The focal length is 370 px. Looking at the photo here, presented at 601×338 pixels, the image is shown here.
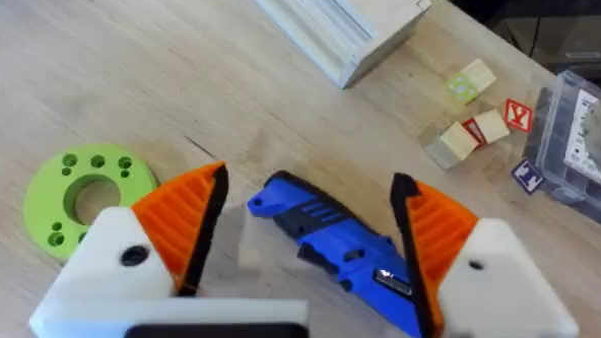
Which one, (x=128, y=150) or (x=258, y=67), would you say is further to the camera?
(x=258, y=67)

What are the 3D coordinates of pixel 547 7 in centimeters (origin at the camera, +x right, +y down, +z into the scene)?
(117.6, -76.9, 174.1)

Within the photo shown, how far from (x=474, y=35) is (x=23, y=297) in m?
0.498

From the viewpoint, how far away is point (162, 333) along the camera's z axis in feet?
0.393

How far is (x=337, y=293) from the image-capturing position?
1.027 ft

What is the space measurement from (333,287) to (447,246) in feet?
0.537

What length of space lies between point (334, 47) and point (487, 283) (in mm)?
277

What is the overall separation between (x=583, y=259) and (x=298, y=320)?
38.8cm

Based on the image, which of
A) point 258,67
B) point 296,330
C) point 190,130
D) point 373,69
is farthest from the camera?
point 373,69

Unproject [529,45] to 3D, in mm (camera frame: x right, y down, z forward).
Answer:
(1019, -552, 1634)

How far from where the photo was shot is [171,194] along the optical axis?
0.178 meters

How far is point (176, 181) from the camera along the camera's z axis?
0.601ft

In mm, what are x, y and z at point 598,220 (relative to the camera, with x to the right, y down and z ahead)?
(308, 54, 385)

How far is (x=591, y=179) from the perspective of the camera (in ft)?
1.184

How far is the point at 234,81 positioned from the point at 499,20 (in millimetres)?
1711

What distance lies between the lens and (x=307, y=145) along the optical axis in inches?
13.56

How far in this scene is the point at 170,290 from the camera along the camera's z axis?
140mm

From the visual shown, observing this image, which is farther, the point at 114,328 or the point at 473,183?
the point at 473,183

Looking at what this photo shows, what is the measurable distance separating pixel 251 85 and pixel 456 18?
0.863 ft

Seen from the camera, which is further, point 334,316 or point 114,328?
point 334,316

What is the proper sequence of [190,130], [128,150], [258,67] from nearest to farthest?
1. [128,150]
2. [190,130]
3. [258,67]

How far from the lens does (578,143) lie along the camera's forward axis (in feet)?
1.209

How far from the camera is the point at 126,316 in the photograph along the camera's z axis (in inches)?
4.77
